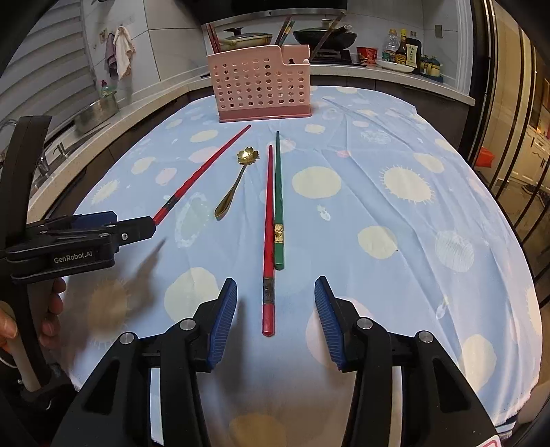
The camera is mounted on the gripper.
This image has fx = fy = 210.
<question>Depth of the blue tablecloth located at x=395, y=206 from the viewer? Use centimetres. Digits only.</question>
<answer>18.4</answer>
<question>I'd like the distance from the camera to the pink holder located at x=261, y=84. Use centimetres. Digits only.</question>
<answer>31.3</answer>
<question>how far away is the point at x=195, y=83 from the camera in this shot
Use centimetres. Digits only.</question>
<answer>70.7</answer>
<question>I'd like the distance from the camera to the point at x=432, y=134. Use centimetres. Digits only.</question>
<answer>30.3</answer>
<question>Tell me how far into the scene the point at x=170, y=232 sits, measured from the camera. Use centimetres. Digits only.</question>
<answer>18.8</answer>
